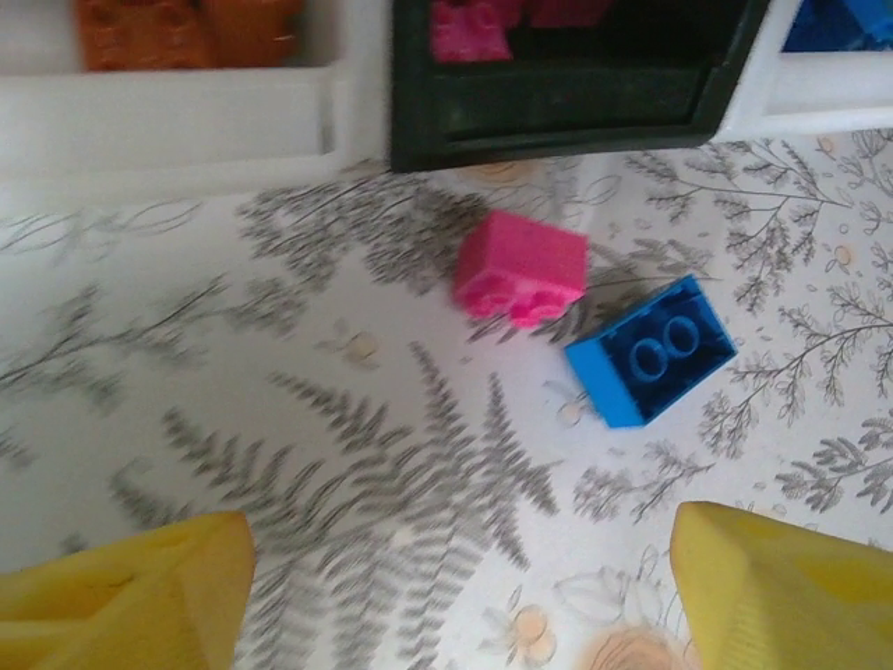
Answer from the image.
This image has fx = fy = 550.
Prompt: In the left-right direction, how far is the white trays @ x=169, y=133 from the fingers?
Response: Left: 6.6 cm.

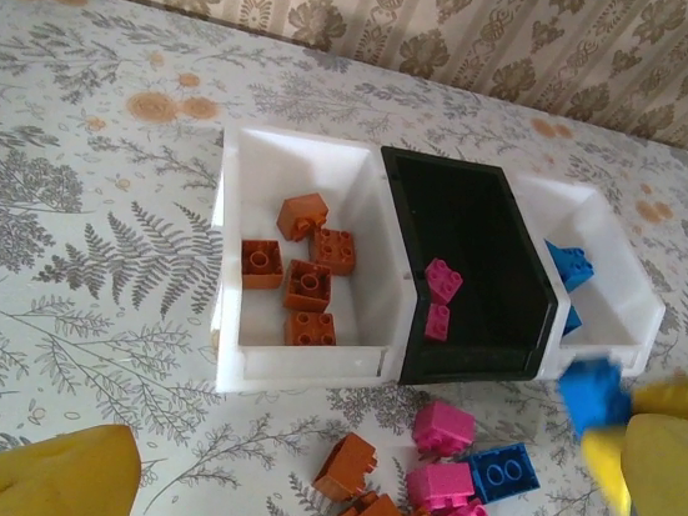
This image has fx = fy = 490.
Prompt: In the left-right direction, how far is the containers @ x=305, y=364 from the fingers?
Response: Left: 4.3 cm.

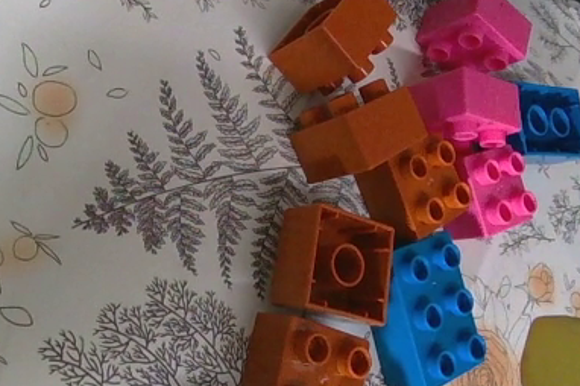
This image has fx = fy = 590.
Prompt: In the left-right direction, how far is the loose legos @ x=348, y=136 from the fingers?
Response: Right: 3.9 cm.

